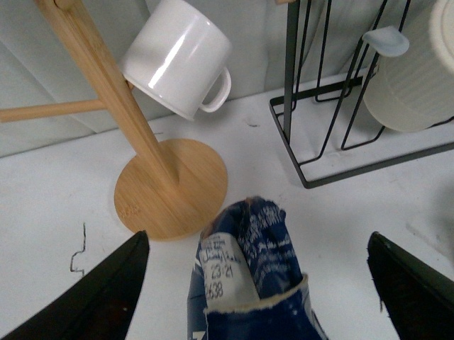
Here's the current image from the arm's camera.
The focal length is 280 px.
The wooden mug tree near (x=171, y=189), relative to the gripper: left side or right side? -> Left
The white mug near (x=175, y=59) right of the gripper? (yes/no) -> No
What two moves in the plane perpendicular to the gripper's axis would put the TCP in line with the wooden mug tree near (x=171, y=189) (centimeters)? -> 6.7 centimeters left, then 9.4 centimeters down
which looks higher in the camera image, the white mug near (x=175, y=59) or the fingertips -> The white mug near (x=175, y=59)
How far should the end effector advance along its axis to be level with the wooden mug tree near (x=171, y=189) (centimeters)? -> 17.4 centimeters
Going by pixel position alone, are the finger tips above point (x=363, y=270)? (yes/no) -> Yes
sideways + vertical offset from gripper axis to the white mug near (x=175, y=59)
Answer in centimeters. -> 4.4 centimeters left, then 4.1 centimeters up
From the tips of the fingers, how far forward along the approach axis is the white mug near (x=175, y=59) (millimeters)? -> 130 millimeters
